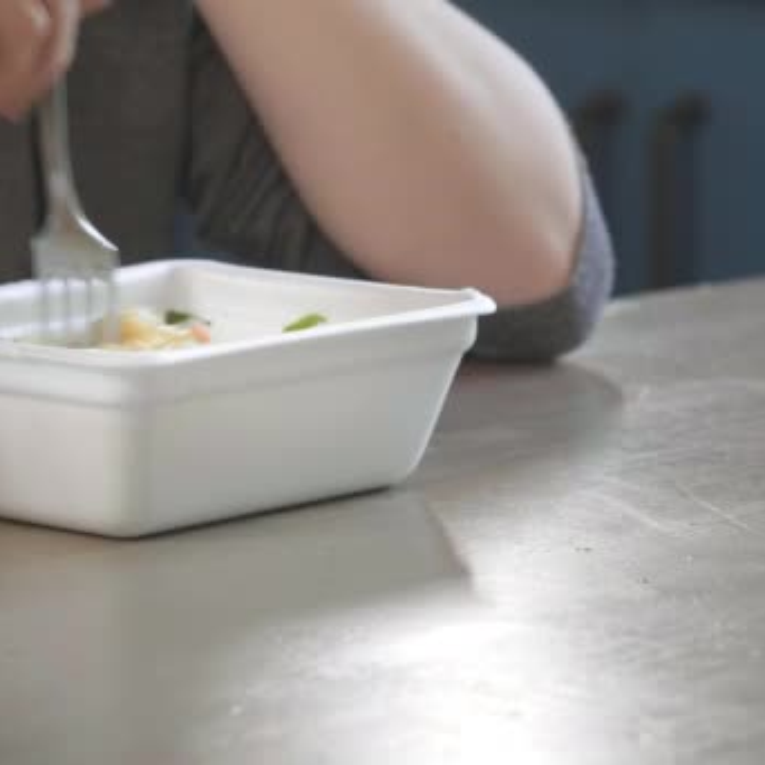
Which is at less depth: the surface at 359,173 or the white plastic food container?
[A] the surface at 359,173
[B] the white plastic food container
[B] the white plastic food container
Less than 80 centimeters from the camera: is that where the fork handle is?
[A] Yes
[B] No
[B] No
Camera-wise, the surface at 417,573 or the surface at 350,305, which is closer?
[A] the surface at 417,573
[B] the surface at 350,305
[A] the surface at 417,573
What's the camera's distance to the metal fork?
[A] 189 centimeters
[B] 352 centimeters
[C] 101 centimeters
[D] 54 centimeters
[C] 101 centimeters
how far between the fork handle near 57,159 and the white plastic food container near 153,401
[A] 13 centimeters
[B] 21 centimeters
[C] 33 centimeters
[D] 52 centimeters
[A] 13 centimeters
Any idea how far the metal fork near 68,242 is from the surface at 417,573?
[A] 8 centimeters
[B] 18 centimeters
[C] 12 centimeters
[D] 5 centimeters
[B] 18 centimeters
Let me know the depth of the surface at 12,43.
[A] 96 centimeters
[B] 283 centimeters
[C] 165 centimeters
[A] 96 centimeters
